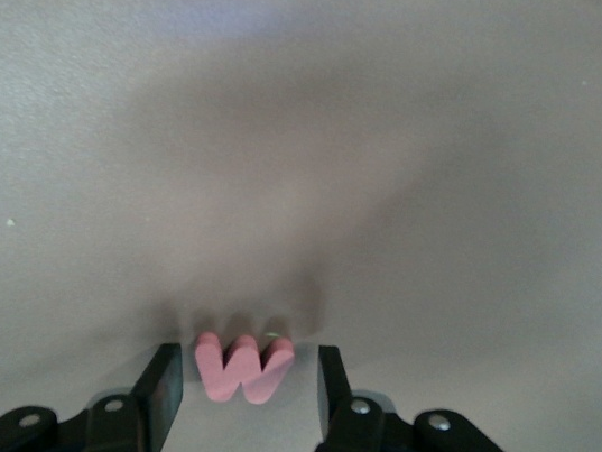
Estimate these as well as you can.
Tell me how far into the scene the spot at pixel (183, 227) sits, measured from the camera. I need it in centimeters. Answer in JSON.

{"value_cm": 14.4}

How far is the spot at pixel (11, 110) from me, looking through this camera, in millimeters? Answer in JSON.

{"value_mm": 125}

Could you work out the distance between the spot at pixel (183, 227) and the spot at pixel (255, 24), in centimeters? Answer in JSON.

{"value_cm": 6.8}

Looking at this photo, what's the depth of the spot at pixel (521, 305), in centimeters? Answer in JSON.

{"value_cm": 17.5}

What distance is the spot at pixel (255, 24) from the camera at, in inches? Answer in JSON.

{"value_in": 5.1}

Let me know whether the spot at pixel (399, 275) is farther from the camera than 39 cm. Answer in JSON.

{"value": false}

